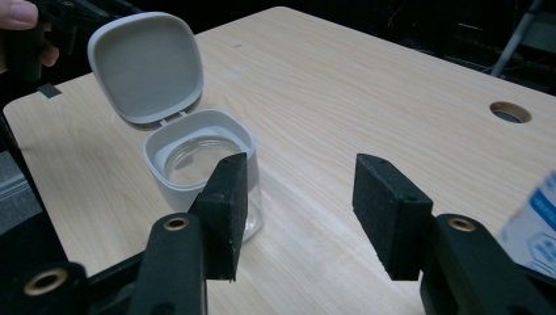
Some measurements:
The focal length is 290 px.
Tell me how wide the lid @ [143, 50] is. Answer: 7 centimeters
